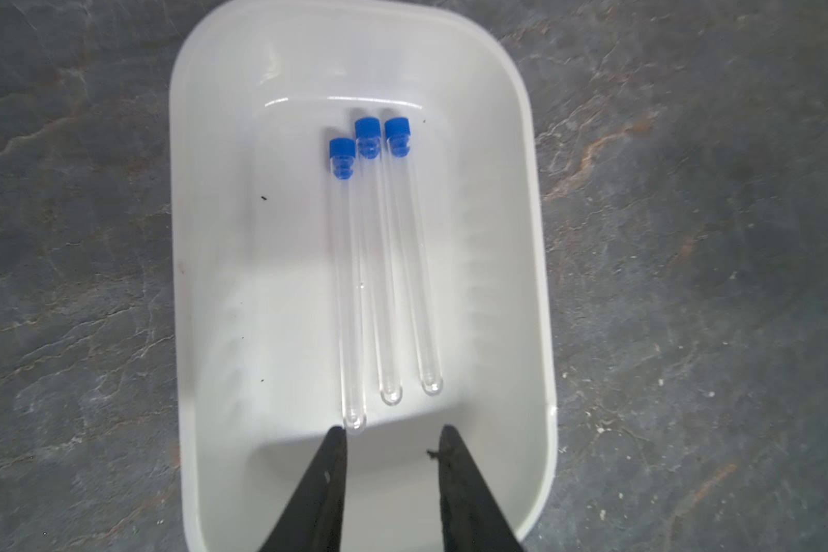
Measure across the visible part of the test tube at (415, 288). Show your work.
Physical span ≈ 15.9 cm
Endpoints: (393, 118), (429, 394)
Span in pixels = √((429 - 393)² + (394 - 118)²) = 278 px
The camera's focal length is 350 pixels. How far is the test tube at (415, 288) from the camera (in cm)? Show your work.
Distance = focal length × physical span / span in pixels = 350 × 15.9 / 278 = 20.0 cm
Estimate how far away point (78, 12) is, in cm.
18.6
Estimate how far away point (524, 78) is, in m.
0.25
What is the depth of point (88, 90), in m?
0.18
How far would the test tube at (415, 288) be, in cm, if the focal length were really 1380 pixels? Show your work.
Distance = focal length × physical span / span in pixels = 1380 × 15.9 / 278 = 78.9 cm
